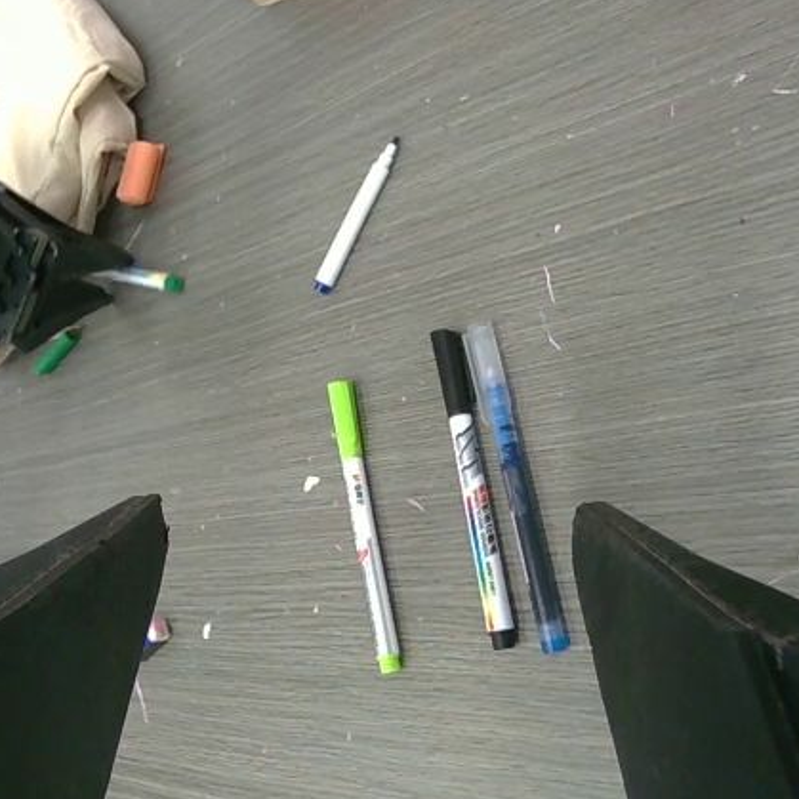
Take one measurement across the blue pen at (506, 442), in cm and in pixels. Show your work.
Physical span ~ 14.1 cm
Opposite edges: (476, 324), (559, 651)
Span in the image = sqrt((559 - 476)**2 + (651 - 324)**2) = 337 px
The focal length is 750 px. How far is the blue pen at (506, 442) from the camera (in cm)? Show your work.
Depth = focal length * physical span / span in the image = 750 * 14.1 / 337 = 31.4 cm
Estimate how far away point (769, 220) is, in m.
0.27
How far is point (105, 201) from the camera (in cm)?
52.9
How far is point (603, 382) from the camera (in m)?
0.30
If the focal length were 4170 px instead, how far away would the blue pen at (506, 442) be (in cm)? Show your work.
Depth = focal length * physical span / span in the image = 4170 * 14.1 / 337 = 174.5 cm
